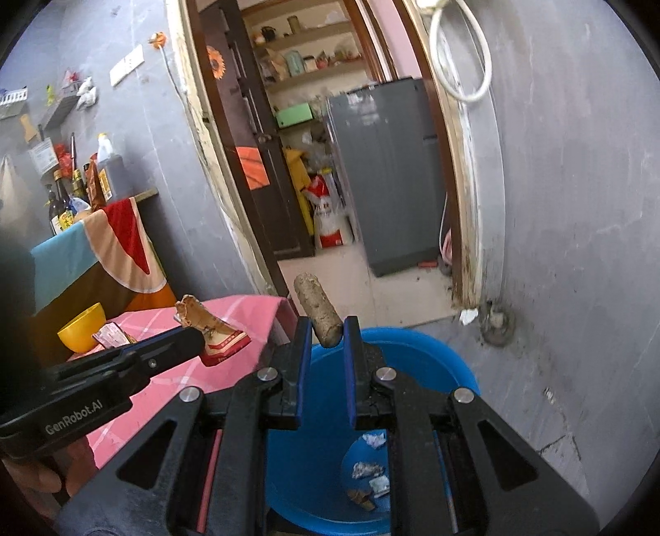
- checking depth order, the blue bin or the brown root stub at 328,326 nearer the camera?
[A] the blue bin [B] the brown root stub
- B
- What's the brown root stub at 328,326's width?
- 0.5 inches
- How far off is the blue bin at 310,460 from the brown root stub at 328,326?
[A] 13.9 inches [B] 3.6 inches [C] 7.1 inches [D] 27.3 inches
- A
